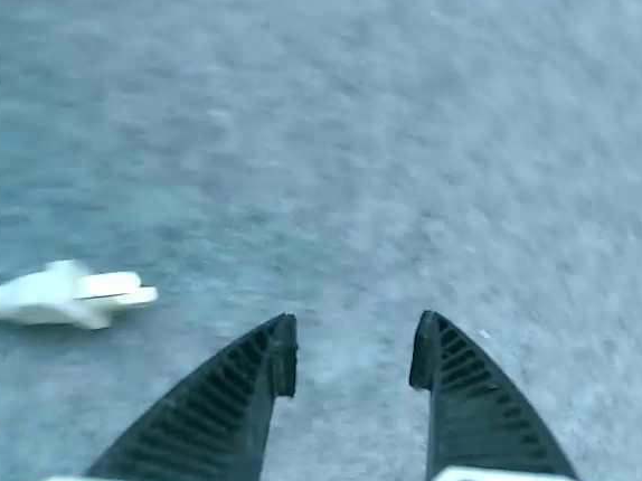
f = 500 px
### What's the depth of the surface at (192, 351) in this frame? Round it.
16 cm, roughly.

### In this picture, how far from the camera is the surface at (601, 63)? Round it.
It's 16 cm away.

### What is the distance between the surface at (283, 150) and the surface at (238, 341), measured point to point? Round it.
Around 7 cm.

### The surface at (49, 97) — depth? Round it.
Roughly 15 cm.

